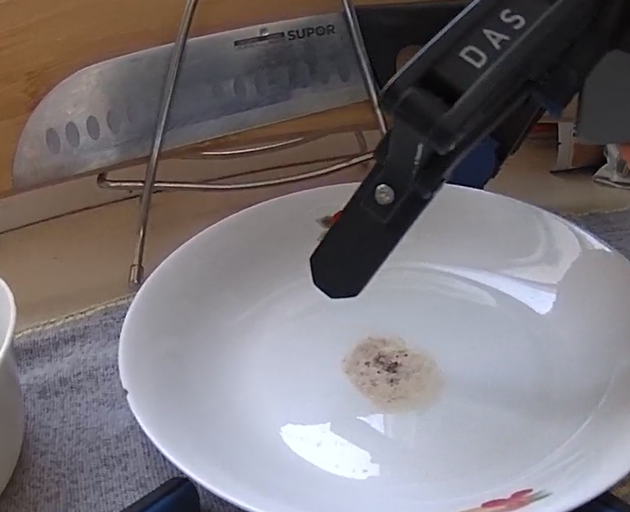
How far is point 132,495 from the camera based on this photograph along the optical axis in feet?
0.486

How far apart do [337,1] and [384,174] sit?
149 millimetres

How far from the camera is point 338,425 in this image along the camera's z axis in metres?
0.164

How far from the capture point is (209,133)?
0.819 ft

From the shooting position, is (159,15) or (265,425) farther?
(159,15)

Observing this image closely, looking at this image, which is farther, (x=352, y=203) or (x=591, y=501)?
(x=352, y=203)

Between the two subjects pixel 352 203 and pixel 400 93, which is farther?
pixel 352 203

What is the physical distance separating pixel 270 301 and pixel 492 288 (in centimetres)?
8.8

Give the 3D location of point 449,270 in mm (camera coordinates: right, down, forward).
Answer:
(56, 5, 227)

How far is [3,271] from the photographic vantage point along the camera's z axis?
0.286 m

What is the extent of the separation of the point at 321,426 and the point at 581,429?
7.9 cm

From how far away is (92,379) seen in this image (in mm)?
195

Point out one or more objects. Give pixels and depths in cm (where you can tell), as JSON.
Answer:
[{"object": "brown speckled stain", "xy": [393, 370], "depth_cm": 18.3}, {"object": "wire rack", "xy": [182, 48]}]

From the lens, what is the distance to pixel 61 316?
0.781 feet

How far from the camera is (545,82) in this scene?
138mm

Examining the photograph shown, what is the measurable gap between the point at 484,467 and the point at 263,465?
0.204 feet

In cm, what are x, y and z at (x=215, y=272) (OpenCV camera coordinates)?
(-3.8, 0.6, 21.1)

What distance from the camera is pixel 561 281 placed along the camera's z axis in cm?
19.7
